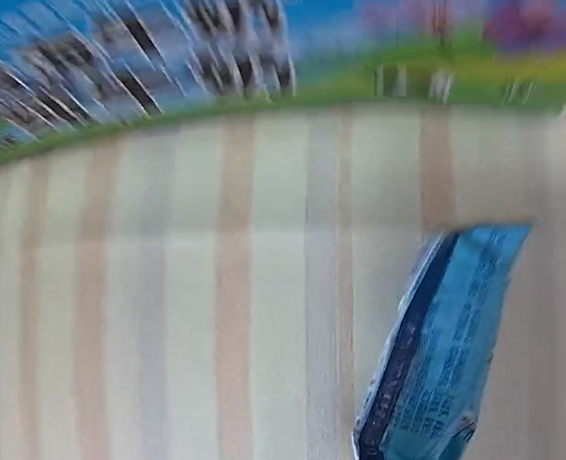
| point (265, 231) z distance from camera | 0.178 m |
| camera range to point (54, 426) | 0.175 m |
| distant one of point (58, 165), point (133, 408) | Point (58, 165) |
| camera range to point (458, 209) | 0.168 m |
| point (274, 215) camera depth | 0.179 m |
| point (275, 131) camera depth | 0.188 m |
